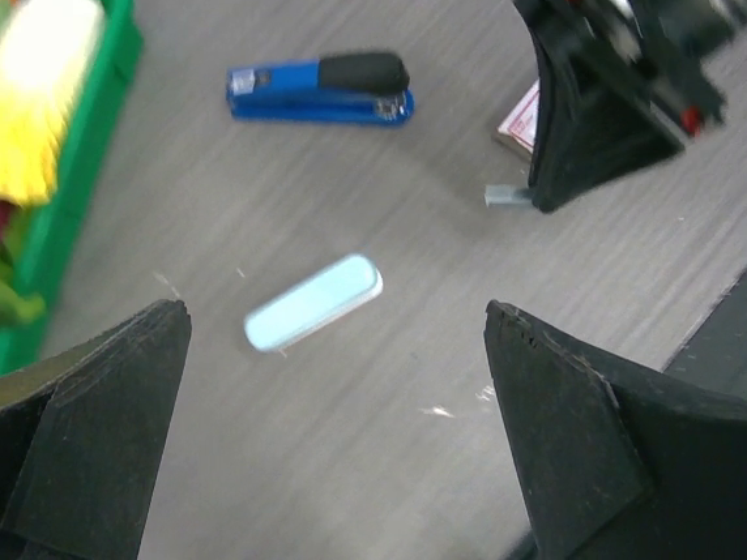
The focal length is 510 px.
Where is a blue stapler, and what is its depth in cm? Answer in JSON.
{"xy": [361, 89], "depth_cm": 37.6}
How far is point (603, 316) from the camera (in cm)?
38.6
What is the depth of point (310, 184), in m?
0.423
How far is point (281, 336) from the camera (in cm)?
36.0
